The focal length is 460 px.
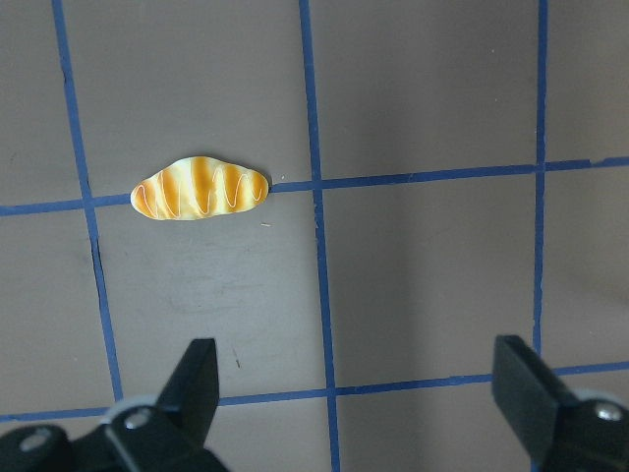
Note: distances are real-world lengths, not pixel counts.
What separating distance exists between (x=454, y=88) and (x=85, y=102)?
0.377m

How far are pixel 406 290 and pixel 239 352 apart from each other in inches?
7.93

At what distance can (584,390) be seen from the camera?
547 millimetres

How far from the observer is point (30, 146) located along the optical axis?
47.0 centimetres

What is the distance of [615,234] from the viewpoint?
0.512 meters

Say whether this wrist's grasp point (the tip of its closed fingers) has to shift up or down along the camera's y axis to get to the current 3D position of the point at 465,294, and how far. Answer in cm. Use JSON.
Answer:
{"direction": "down", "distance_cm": 2.9}

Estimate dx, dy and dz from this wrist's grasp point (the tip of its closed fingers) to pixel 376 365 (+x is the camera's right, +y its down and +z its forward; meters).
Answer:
(0.051, 0.112, 0.372)

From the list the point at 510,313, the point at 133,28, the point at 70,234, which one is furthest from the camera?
the point at 510,313

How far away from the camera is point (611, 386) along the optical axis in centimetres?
54.8

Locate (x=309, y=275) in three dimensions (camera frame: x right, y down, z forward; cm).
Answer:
(-1.5, 4.6, 50.8)

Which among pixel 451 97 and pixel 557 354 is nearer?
pixel 451 97

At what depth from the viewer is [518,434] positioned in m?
0.127

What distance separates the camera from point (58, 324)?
0.506 metres

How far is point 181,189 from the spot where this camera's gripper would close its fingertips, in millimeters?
340

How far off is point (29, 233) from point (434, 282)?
44.0 centimetres

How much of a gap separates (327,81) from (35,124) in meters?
0.300

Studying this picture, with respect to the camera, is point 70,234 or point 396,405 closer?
point 70,234

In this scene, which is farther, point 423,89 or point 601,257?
point 601,257

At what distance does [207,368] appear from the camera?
0.129 meters

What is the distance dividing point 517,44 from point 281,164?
27.2 centimetres

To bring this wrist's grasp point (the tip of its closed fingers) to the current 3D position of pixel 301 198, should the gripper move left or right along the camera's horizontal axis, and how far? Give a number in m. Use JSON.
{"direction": "left", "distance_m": 0.034}

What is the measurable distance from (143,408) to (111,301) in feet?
1.467

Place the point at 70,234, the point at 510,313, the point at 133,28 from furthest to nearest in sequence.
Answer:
the point at 510,313
the point at 70,234
the point at 133,28

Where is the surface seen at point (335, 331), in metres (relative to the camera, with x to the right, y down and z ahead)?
(0.015, 0.110, 0.521)

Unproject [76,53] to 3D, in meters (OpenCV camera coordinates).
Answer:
(-0.245, -0.180, 0.455)

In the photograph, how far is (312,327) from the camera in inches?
20.44

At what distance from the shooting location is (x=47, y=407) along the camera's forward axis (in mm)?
524
